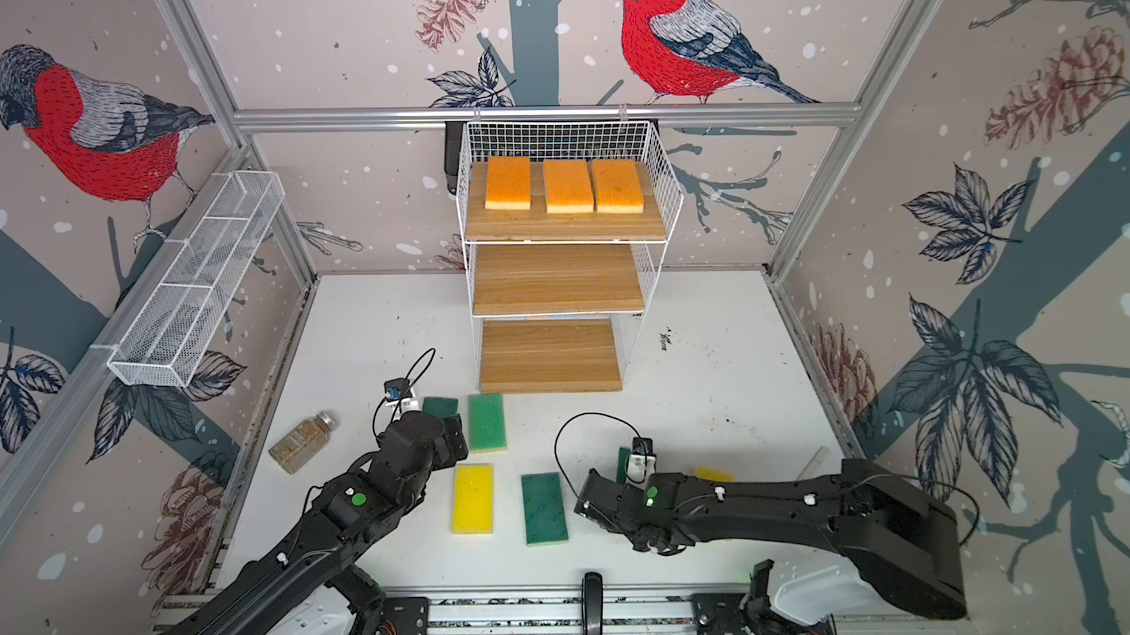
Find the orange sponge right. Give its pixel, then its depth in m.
(618, 188), 0.747 m
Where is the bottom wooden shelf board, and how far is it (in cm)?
(518, 357), 106.0 cm
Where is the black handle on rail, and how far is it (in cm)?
(591, 586), 75.0 cm
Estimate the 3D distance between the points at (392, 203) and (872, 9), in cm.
96.8
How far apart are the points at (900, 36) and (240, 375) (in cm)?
135.8
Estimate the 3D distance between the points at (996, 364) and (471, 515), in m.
0.807
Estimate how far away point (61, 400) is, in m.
0.589
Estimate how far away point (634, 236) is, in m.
0.710
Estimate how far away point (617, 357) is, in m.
1.064
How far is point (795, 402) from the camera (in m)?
1.001
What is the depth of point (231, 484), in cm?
94.4
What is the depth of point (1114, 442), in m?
0.543
